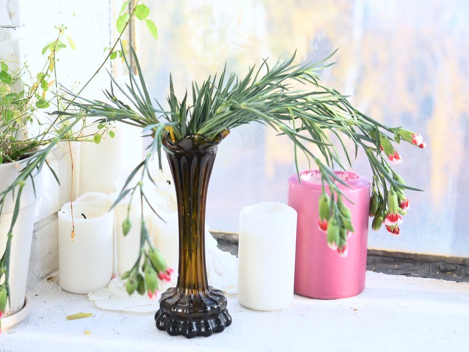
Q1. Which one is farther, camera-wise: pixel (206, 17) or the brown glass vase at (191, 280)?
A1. pixel (206, 17)

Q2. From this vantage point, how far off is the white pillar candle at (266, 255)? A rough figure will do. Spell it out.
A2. one thousand one hundred forty millimetres

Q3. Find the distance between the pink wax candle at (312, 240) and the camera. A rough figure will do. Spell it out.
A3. one thousand one hundred sixty-nine millimetres

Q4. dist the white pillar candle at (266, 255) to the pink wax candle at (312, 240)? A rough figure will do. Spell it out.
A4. sixty-five millimetres

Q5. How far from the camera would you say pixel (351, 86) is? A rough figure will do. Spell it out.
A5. one thousand two hundred sixty-four millimetres

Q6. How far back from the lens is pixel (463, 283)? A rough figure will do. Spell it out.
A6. one thousand two hundred thirty-nine millimetres

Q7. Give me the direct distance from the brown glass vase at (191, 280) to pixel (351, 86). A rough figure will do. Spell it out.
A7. three hundred thirty-nine millimetres

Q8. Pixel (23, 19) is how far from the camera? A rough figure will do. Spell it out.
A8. one thousand one hundred eighty-two millimetres

